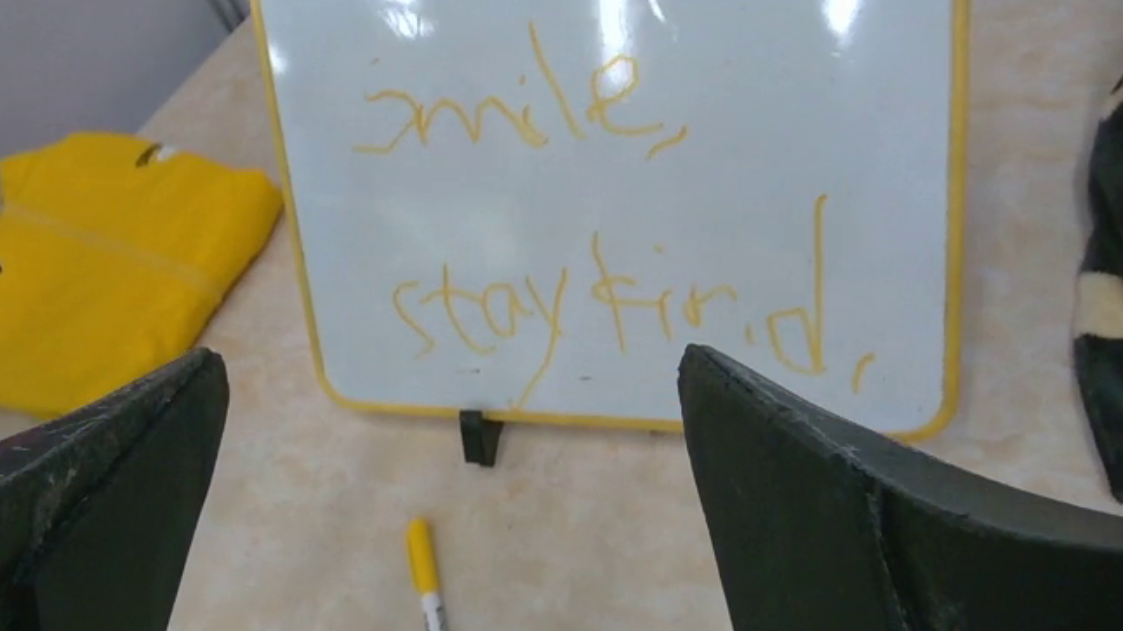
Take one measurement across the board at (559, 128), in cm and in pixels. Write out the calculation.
Actual size ≈ 34.6 cm
Opposite edges: (274, 124), (963, 136)
Size in the image = √((963 - 274)² + (136 - 124)²) = 689 px
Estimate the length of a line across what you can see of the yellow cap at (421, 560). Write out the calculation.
Actual size ≈ 3.9 cm
Opposite edges: (416, 518), (426, 592)
Size in the image = √((426 - 416)² + (592 - 518)²) = 75 px
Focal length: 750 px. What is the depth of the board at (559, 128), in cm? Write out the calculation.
Distance from the camera = focal length × actual size / size in the image = 750 × 34.6 / 689 = 37.7 cm
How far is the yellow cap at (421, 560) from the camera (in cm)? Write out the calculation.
Distance from the camera = focal length × actual size / size in the image = 750 × 3.9 / 75 = 39.0 cm
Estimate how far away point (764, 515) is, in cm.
10.9
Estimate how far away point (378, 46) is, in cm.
40.3
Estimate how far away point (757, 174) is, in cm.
34.9
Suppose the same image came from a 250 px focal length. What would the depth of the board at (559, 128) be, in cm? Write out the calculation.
Distance from the camera = focal length × actual size / size in the image = 250 × 34.6 / 689 = 12.6 cm
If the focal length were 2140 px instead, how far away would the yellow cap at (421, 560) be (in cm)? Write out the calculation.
Distance from the camera = focal length × actual size / size in the image = 2140 × 3.9 / 75 = 111.3 cm
